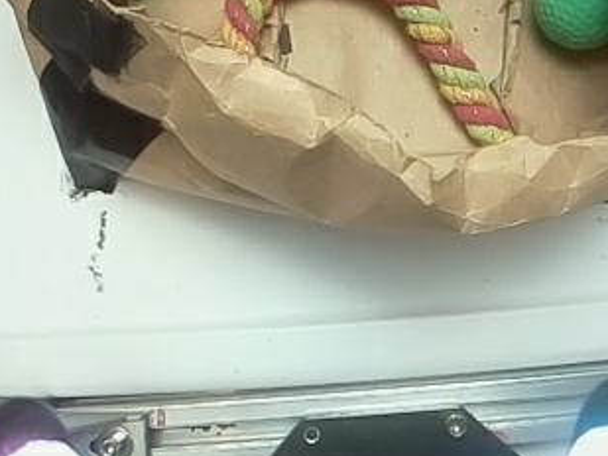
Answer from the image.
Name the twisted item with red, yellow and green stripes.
A rope

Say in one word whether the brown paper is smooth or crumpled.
Crumpled

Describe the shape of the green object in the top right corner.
Round, like a ball

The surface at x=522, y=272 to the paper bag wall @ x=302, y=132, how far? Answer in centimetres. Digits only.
15.2

